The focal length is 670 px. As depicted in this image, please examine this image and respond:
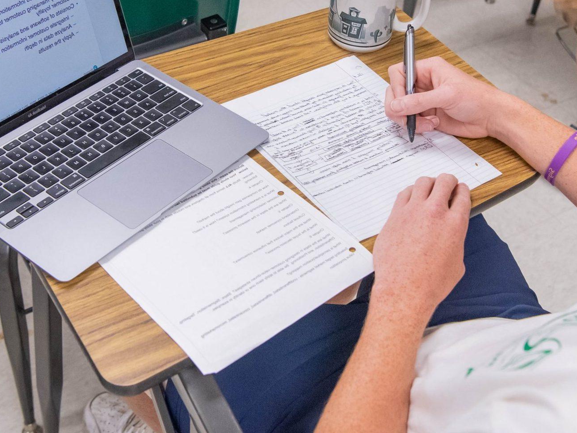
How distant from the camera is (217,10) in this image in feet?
3.69

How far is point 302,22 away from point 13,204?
20.3 inches

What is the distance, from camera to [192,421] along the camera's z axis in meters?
0.66

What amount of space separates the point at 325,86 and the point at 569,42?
5.70 feet

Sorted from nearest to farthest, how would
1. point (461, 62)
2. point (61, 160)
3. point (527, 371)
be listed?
point (527, 371)
point (61, 160)
point (461, 62)

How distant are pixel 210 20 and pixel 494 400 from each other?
811 mm

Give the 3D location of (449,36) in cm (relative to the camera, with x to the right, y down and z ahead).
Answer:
(56, -62, 229)

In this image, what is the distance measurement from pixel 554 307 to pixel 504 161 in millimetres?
887

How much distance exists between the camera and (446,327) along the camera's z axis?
733 mm

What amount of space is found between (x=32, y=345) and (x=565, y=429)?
128 cm

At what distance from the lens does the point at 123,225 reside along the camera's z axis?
708mm

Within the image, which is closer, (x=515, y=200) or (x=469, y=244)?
(x=469, y=244)

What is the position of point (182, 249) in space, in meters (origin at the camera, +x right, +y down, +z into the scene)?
(-0.11, 0.03, 0.70)

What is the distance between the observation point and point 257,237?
2.34 ft

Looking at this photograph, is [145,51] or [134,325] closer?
[134,325]

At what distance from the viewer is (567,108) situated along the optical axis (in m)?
2.07

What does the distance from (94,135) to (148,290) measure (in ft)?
0.74

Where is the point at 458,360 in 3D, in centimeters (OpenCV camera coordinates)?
(16, 14, 64)

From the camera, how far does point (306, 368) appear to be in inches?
32.1

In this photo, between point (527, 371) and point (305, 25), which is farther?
point (305, 25)

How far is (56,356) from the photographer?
1.08 metres

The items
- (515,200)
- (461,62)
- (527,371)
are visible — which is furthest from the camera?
(515,200)

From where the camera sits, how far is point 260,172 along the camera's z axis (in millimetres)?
791
